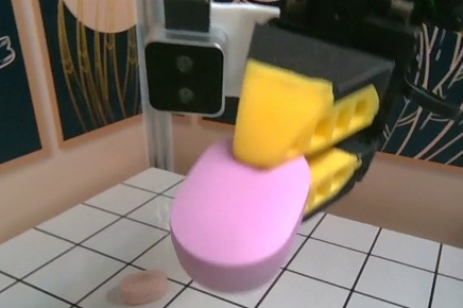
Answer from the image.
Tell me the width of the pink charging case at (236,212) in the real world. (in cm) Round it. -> That'd be about 4cm.
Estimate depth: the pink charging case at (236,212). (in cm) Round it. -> The camera is 13cm from the pink charging case at (236,212).
